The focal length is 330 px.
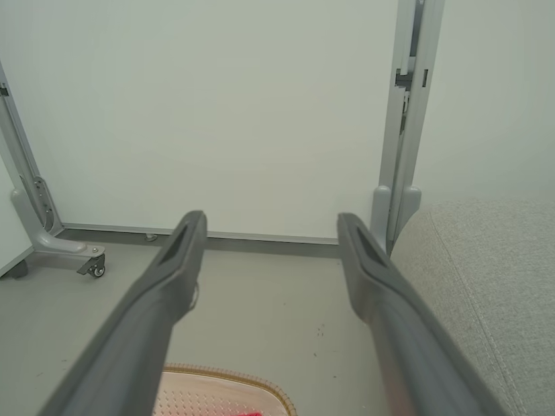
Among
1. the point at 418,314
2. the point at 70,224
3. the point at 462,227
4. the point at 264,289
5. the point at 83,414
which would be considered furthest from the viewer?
the point at 70,224

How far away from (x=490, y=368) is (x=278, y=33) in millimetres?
653

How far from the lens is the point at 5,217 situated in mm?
788

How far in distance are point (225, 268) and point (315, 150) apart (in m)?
0.40

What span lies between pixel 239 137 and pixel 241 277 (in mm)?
366

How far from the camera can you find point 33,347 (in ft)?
2.27

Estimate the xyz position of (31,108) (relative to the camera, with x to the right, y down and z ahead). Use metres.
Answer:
(-0.655, -0.265, 0.819)

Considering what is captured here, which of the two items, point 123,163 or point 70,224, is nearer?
point 123,163

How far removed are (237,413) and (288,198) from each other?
49.2cm

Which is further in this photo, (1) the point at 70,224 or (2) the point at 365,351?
(1) the point at 70,224

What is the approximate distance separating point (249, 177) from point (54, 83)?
55.1cm

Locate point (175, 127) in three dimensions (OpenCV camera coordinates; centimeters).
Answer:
(-25.4, -20.0, 79.5)

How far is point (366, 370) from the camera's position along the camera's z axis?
63.8 cm

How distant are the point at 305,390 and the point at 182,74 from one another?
70.1 cm

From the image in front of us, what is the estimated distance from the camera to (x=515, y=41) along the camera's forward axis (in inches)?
24.52

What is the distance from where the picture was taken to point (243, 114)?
29.89 inches

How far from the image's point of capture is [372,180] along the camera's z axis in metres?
0.80

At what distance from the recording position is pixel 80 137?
33.14 inches

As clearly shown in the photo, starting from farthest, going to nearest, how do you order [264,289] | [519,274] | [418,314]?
[264,289]
[519,274]
[418,314]

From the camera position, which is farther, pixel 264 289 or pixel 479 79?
pixel 264 289

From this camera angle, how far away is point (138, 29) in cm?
69.5

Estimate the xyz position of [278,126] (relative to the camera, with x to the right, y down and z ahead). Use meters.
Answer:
(0.000, -0.190, 0.764)

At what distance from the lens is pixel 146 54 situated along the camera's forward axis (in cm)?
72.0
